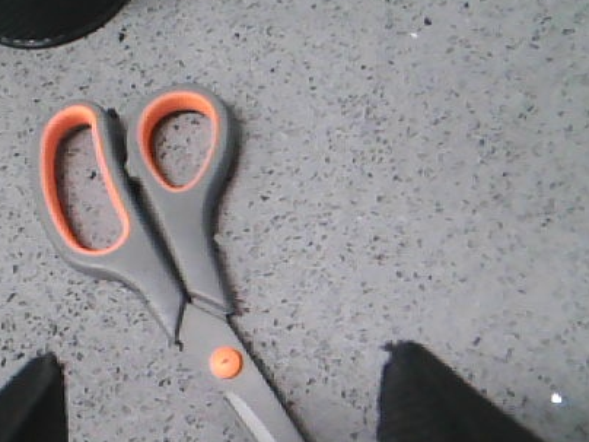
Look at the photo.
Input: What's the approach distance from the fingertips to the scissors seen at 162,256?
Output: 12.2 centimeters
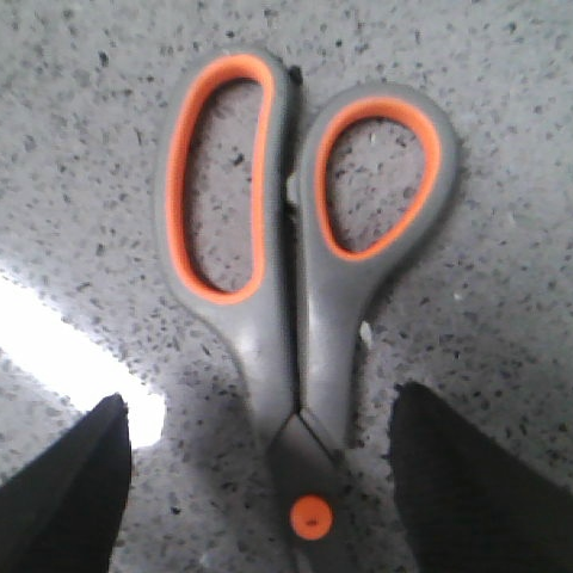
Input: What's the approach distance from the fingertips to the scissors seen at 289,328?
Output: 3.4 centimeters
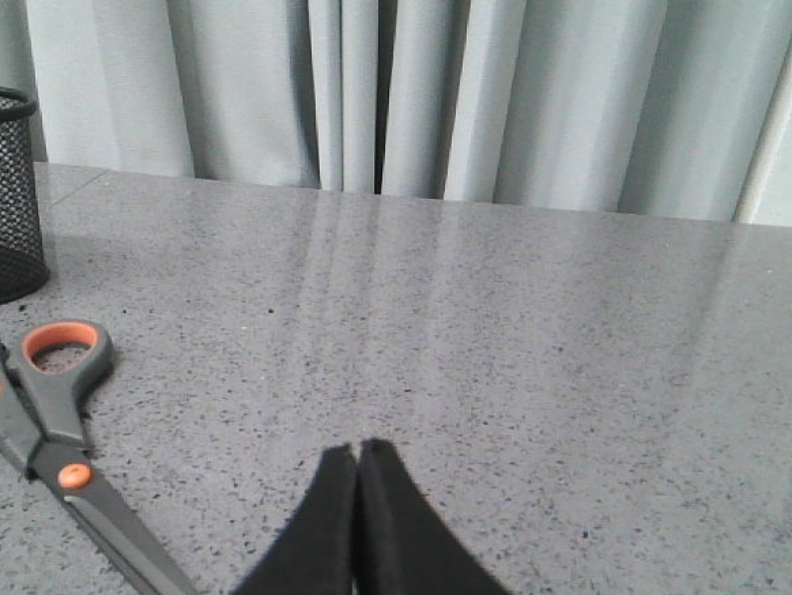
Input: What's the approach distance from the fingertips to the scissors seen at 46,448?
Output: 10.8 centimeters
